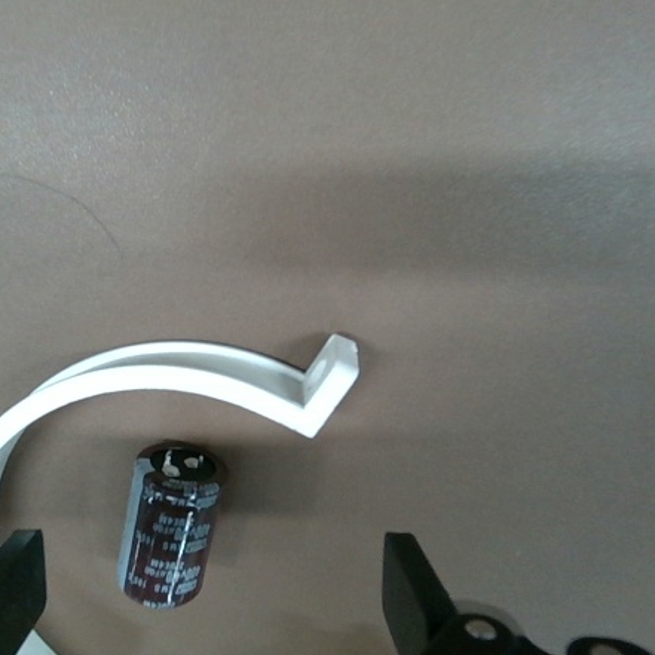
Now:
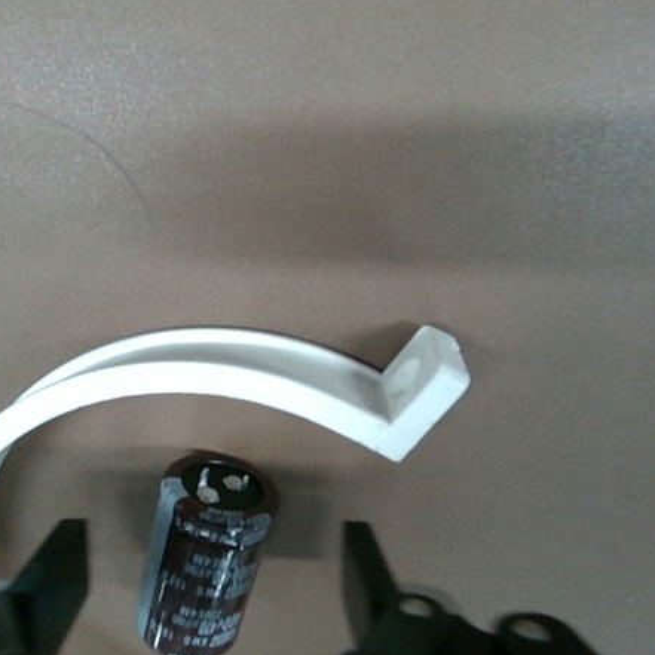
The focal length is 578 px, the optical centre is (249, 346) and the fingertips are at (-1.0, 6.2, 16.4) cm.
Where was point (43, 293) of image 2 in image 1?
[41, 318]
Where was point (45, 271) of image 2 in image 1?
[42, 301]
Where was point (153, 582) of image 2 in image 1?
[130, 542]
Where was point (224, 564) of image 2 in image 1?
[184, 523]
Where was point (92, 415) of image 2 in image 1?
[79, 410]
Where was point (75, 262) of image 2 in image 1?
[65, 293]
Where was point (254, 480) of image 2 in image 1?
[208, 459]
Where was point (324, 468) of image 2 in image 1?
[265, 449]
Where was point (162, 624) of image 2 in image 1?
[137, 575]
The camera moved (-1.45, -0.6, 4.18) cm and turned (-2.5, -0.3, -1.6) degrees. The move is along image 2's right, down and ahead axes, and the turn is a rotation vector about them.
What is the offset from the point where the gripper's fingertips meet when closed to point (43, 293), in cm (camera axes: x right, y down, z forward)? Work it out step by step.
In image 1: (41, 318)
Lens distortion: small
Without the rotation = (41, 318) rotated by (2.5, 0.3, 1.6) degrees = (45, 287)
Disparity in y = 287 - 293 = -6 px, too small to triangulate
Depth: about 14.8 cm
Right of the camera = (x - centre x) * depth / focal length = (43 - 249) * 14.8 / 578 = -5.3 cm
Down from the camera = (y - centre y) * depth / focal length = (293 - 346) * 14.8 / 578 = -1.4 cm
From the fingertips = (right, down, depth) - fingertips = (-5.3, -1.4, 14.8) - (-1.0, 6.2, 16.4) = (-4.3, -7.6, -1.6) cm
Between the fingers? no
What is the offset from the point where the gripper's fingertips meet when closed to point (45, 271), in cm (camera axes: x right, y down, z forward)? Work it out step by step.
In image 1: (42, 301)
Lens distortion: small
Without the rotation = (42, 301) rotated by (2.5, 0.3, 1.6) degrees = (46, 270)
Disparity in x = 46 - 45 = 1 px, too small to triangulate
Depth: about 14.6 cm
Right of the camera = (x - centre x) * depth / focal length = (45 - 249) * 14.6 / 578 = -5.2 cm
Down from the camera = (y - centre y) * depth / focal length = (271 - 346) * 14.6 / 578 = -1.9 cm
From the fingertips = (right, down, depth) - fingertips = (-5.2, -1.9, 14.6) - (-1.0, 6.2, 16.4) = (-4.2, -8.1, -1.8) cm
Between the fingers? no
